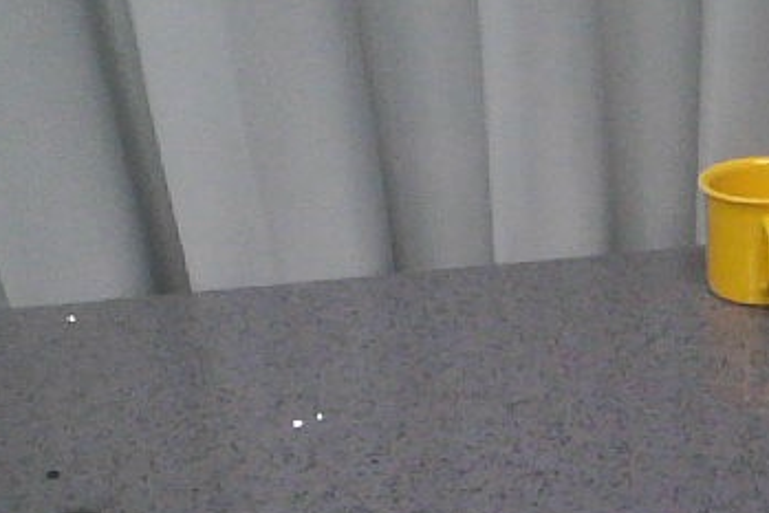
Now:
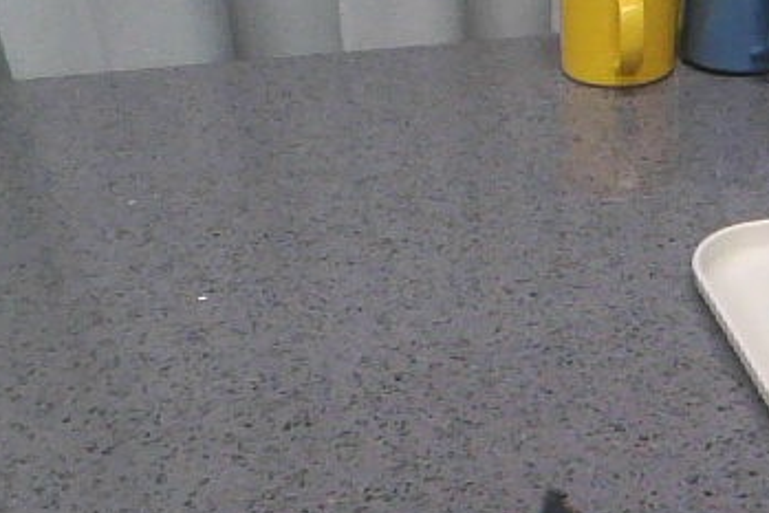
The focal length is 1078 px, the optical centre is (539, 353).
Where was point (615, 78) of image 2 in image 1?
[762, 298]
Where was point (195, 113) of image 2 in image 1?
[356, 328]
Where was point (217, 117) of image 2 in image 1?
[376, 333]
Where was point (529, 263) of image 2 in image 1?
[681, 502]
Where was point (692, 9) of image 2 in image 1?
out of view
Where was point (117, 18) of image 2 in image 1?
[290, 236]
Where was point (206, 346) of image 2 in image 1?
out of view
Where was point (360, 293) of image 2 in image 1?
out of view
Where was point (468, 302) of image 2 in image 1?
out of view
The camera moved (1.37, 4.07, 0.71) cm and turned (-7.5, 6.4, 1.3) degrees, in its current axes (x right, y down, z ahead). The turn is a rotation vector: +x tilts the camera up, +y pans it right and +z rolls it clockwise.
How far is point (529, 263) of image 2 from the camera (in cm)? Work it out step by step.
In image 1: (681, 502)
Lens distortion: small
Corrected for the turn = (681, 502) rotated by (7.5, -6.4, -1.3) degrees = (561, 357)
Disparity in y = 357 - 263 = 94 px
Pixels from centre = 357 - 353 = 4 px
Depth = (focal length * move down - pixels from centre * move ahead) / disparity = (1078 * 4.07 - 4 * 0.71) / 94 = (4387.46 - 2.84) / 94 = 4384.62 / 94 = 46.6 cm
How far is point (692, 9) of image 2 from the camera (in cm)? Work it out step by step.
In image 1: out of view, so can't triangulate
Depth by eye: about 62.3 cm
